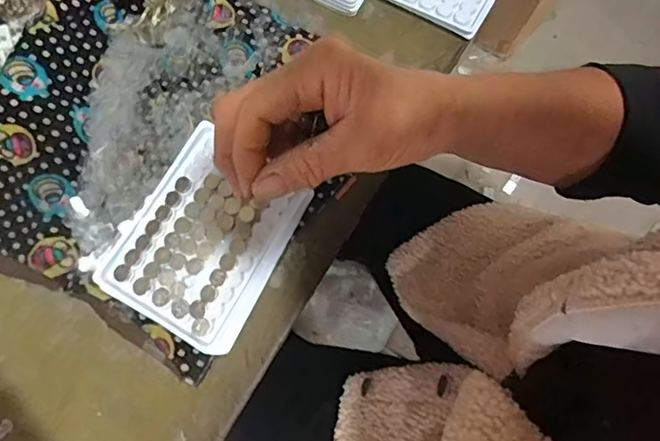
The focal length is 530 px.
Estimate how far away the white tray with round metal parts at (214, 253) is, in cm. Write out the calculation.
Endpoints: (212, 124), (100, 291)
True size ≈ 13.7 cm
Size in the image = √((212 − 100)² + (291 − 124)²) = 201 px
Depth = focal length × true size / size in the image = 530 × 13.7 / 201 = 36.1 cm
